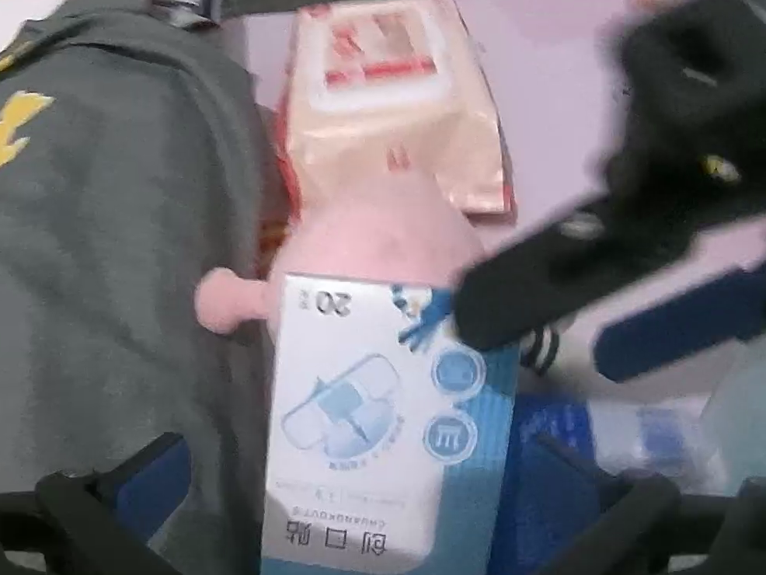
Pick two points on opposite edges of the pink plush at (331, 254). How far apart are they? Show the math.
Real size: about 11.0 cm
Endpoints: (196, 294), (464, 216)
Size in pixels = sqrt((464 - 196)^2 + (294 - 216)^2) = 279 px
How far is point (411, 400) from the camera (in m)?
0.168
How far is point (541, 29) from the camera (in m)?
0.403
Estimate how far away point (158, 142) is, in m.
0.270
